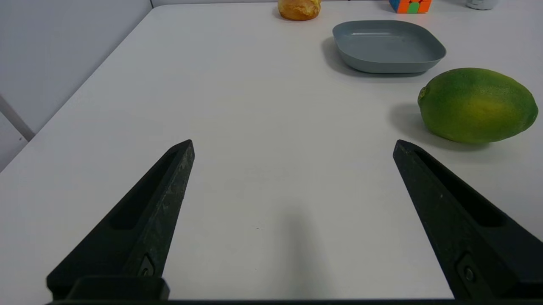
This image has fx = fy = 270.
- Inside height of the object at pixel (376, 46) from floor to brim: 0.02 metres
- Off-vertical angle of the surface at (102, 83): 90°
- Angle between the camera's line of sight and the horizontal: 45°
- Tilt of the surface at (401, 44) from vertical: 84°
